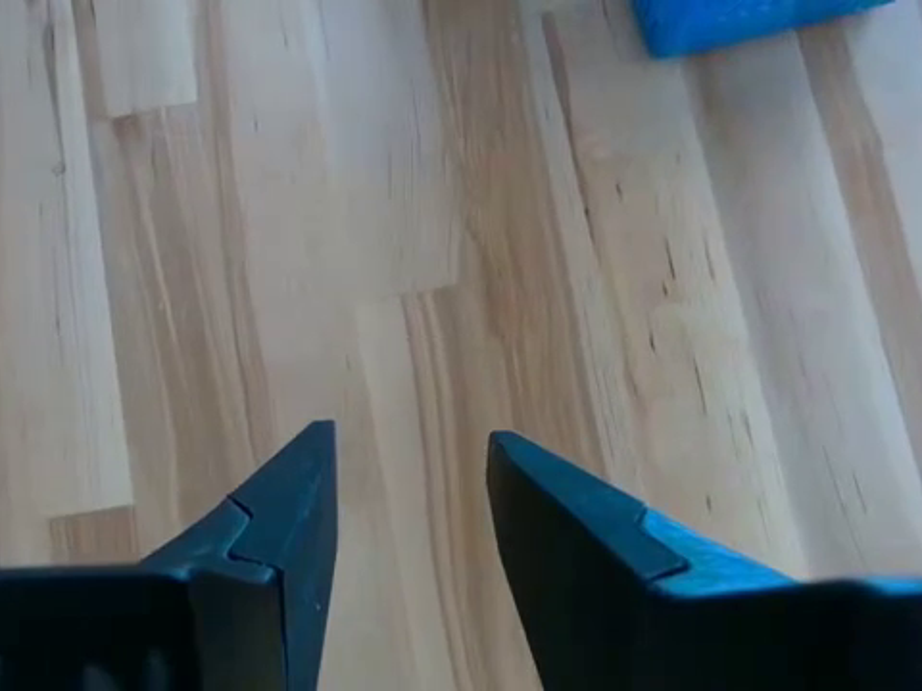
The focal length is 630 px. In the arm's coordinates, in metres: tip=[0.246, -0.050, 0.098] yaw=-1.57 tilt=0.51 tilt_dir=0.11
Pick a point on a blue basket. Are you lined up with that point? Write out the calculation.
Blue basket: pixel (705, 35)
Where the gripper would land: (420, 445)
Offset right in the image ≈ 0.098 m
Offset up in the image ≈ 0.137 m
Image right, in the arm's axes = (cos(yaw), sin(yaw)) = (cos(-1.57), sin(-1.57)) = (0.001, -1.000)
Image up, in the arm's axes = (-sin(yaw), cos(yaw)) = (1.000, 0.001)
Move = offset right × image right + offset up × image up = 0.098 × (0.001, -1.000) + 0.137 × (1.000, 0.001) = (0.137, -0.098) m
New position = tip + move = (0.246, -0.050) + (0.137, -0.098) = (0.383, -0.148) m
Distance to move = √(0.137² + (-0.098)²) = 0.168 m
Lined up (within 0.02 m)? 0.168 ≥ 0.02, so no
